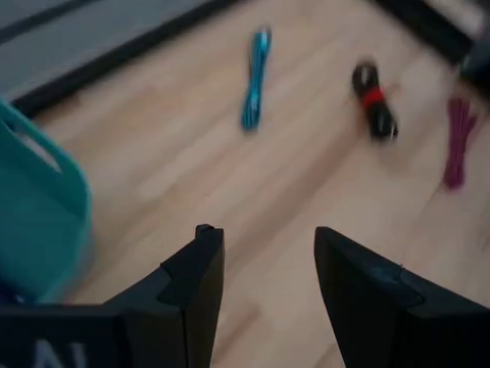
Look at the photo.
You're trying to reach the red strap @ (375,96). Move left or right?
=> right
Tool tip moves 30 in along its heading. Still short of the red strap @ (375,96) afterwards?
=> No.
